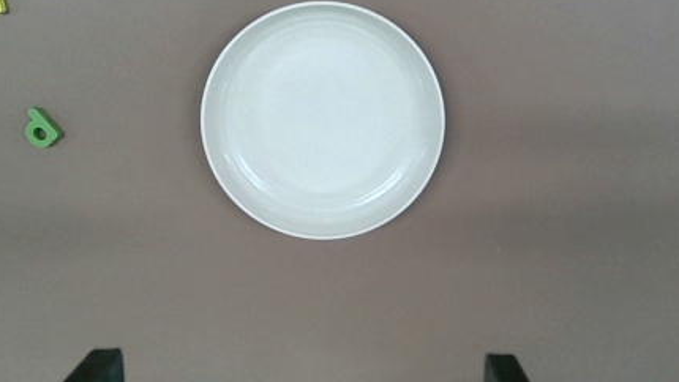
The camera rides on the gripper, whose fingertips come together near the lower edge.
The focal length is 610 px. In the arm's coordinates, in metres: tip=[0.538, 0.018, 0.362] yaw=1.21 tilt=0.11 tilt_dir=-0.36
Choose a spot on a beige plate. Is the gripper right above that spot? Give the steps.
Beige plate: at (322, 120)
Going straight down, the gripper lands at: (332, 118)
Offset right in the picture: about -0.008 m
Offset up in the picture: about -0.002 m
Picture right, in the arm's axes = (cos(yaw), sin(yaw)) = (cos(1.21), sin(1.21)) = (0.353, 0.936)
Picture up, in the arm's axes = (-sin(yaw), cos(yaw)) = (-0.936, 0.353)
Move = offset right * picture right + offset up * picture up = -0.008 * (0.353, 0.936) + (-0.002) * (-0.936, 0.353) = (-0.001, -0.008) m
Target = tip + move = (0.538, 0.018) + (-0.001, -0.008) = (0.537, 0.010) m
Length of the move = sqrt((-0.001)^2 + (-0.008)^2) = 0.008 m
Lined up (within 0.02 m)? 0.008 < 0.02, so yes
